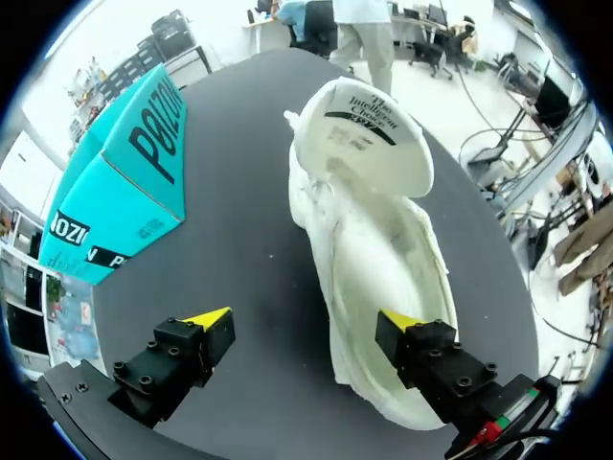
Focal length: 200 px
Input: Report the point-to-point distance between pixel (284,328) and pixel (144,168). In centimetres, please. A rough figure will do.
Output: around 24 centimetres
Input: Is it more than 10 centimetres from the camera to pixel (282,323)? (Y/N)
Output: Y
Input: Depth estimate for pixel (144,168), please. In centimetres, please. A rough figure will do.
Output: around 17 centimetres
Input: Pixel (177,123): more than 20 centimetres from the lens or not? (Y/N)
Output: Y
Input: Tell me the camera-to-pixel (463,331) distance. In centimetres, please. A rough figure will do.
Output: around 15 centimetres
